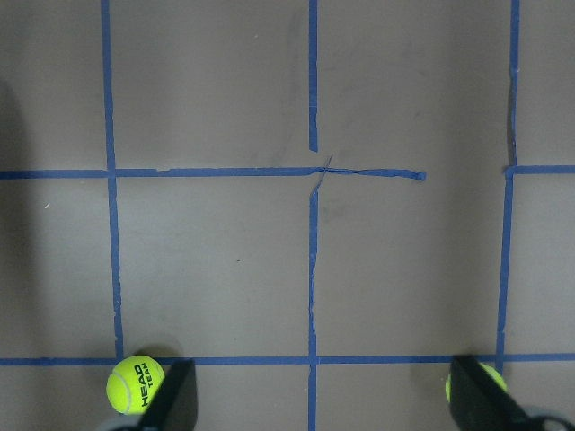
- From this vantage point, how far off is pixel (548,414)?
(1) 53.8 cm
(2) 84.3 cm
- (1)
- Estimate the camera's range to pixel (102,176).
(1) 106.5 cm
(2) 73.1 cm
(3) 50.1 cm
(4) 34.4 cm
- (3)
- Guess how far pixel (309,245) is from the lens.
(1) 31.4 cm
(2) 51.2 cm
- (2)
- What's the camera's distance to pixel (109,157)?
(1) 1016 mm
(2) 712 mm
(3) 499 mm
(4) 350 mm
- (3)
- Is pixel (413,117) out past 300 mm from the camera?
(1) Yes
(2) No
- (1)
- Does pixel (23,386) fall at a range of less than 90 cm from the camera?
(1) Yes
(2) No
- (1)
